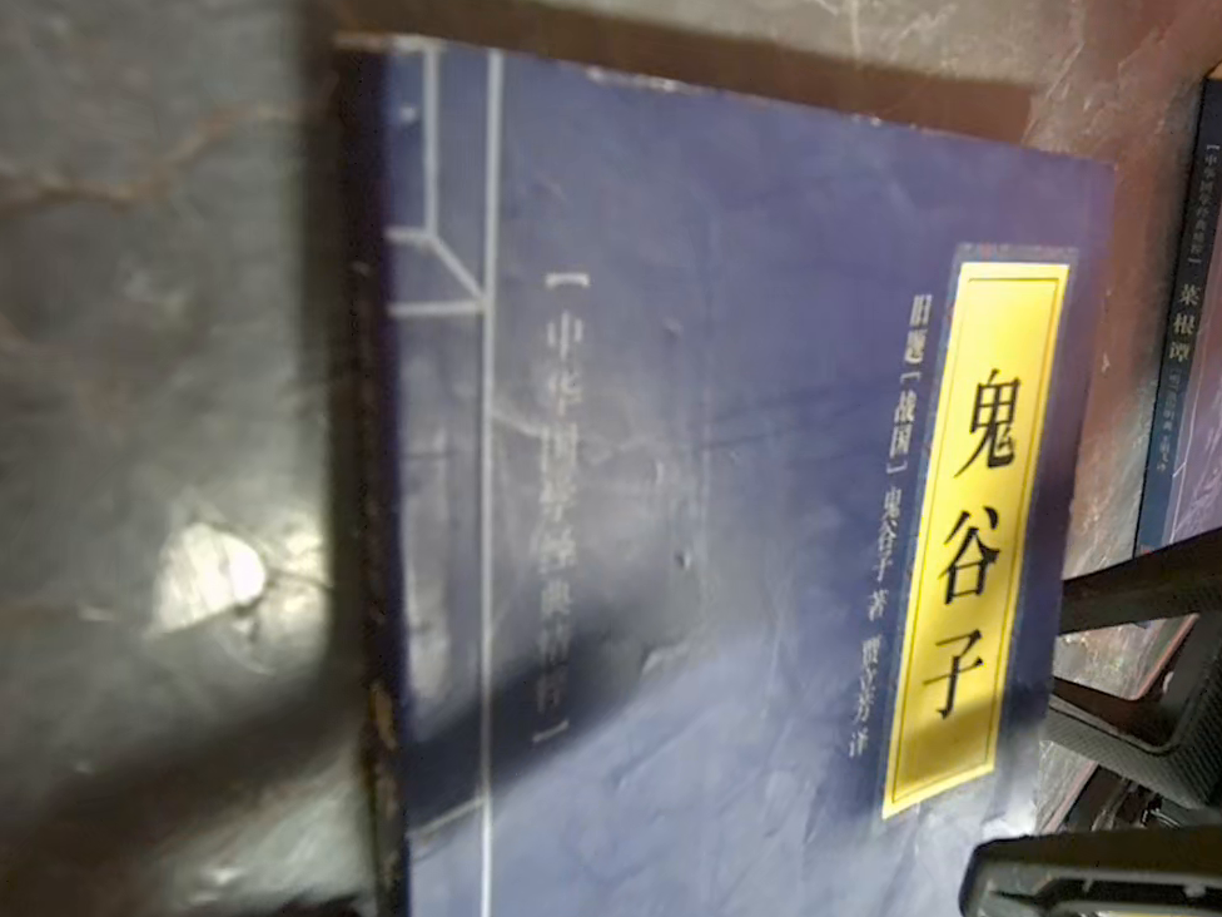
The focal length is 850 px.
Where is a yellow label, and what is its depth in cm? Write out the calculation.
Pixel: (1007, 305)
Opposite edges: (933, 794), (1012, 262)
Apparent span = sqrt((1012 - 933)**2 + (794 - 262)**2) = 538 px
Actual span ~ 8.9 cm
Distance = focal length * actual span / apparent span = 850 * 8.9 / 538 = 14.1 cm
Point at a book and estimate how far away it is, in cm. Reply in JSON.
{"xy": [731, 330], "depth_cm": 9.8}
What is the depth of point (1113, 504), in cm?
26.9
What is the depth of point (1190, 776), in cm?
19.1
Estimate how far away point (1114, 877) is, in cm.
12.7
